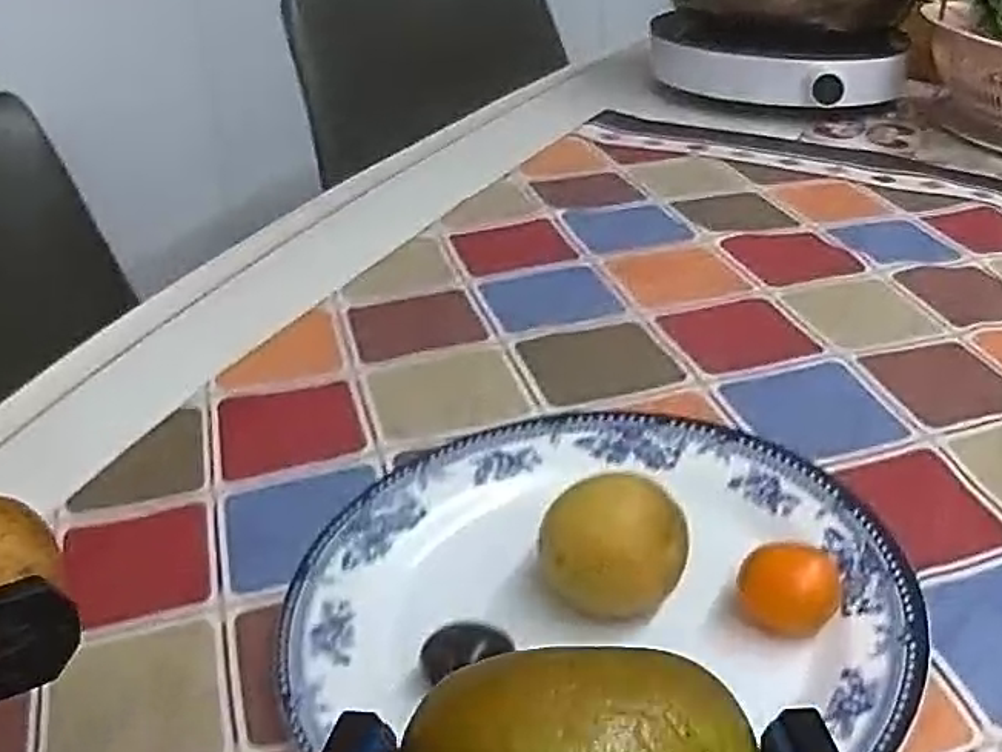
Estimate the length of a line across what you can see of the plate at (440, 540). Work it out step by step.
Actual span ~ 22.4 cm
Edges: (294, 577), (924, 606)
Apparent span = sqrt((924 - 294)**2 + (606 - 577)**2) = 631 px
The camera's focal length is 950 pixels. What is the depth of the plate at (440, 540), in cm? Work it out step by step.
Depth = focal length * actual span / apparent span = 950 * 22.4 / 631 = 33.7 cm
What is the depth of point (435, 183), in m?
0.681
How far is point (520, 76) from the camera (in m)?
1.038
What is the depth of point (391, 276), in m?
0.555
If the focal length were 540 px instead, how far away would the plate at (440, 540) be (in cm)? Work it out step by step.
Depth = focal length * actual span / apparent span = 540 * 22.4 / 631 = 19.2 cm
